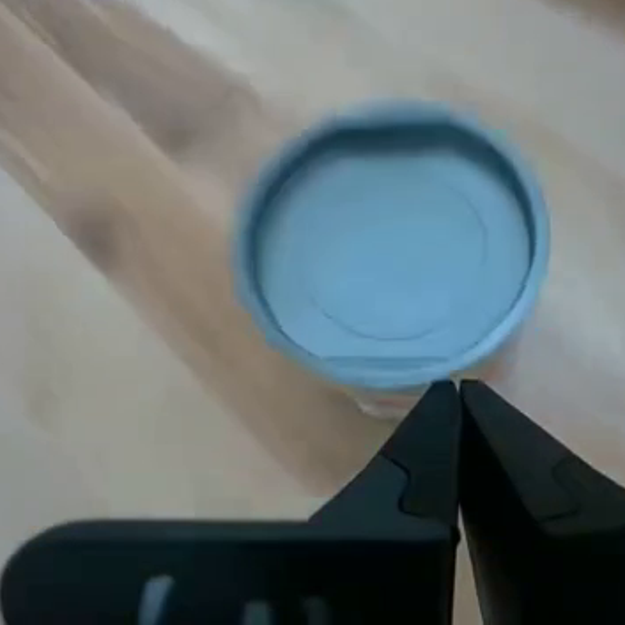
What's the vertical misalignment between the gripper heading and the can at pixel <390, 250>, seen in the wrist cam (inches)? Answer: up 0.9
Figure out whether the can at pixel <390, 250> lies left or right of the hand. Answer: left
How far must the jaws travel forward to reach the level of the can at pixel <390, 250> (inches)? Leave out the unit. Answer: 1.0
